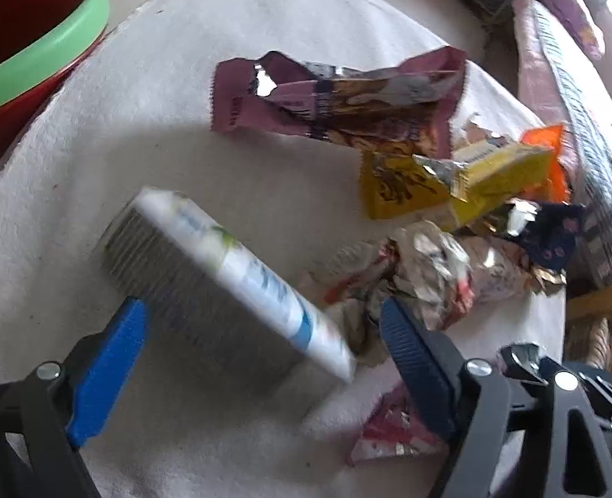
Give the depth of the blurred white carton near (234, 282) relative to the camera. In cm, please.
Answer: It's about 14.2 cm away.
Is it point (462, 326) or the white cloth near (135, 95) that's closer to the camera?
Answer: I'd say the white cloth near (135, 95).
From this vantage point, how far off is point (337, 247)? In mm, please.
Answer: The depth is 216 mm.
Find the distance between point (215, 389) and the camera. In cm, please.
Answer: Roughly 16.3 cm.
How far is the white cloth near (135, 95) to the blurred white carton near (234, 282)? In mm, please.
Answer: Straight line: 142 mm.
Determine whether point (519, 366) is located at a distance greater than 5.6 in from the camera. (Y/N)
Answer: Y
